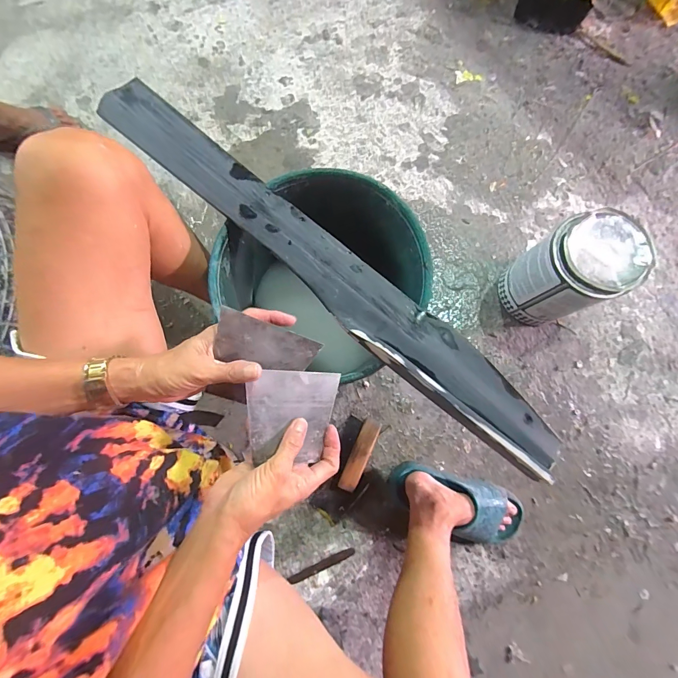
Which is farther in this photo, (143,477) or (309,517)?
(309,517)

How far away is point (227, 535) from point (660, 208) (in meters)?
1.16

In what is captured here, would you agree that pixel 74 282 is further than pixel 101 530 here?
Yes

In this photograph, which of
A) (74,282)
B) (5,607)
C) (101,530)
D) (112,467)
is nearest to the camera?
(5,607)

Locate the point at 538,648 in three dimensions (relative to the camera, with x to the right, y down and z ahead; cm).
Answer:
(39.8, 61.5, 69.3)

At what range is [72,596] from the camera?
21.9 centimetres

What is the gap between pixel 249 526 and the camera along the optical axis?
310mm

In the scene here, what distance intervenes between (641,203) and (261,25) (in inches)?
42.91

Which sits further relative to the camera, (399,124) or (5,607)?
(399,124)

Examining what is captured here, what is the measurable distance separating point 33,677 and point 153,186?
439mm

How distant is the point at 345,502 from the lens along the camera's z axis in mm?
719

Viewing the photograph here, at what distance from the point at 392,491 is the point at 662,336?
2.370 feet

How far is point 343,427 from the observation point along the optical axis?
0.75m

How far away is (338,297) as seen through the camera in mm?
450

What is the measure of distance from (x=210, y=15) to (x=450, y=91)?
2.226 ft

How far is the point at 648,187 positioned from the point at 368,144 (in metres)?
0.71

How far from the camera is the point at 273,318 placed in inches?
13.81

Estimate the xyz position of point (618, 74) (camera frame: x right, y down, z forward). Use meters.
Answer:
(0.761, -0.721, 0.948)

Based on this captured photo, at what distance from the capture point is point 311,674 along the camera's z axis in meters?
0.35

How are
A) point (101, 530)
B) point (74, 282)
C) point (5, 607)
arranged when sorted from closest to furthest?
point (5, 607), point (101, 530), point (74, 282)

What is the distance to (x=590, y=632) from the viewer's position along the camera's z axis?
70.0 centimetres

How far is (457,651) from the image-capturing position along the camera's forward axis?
417mm

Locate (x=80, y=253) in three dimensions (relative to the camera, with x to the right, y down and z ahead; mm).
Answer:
(-262, -87, 353)
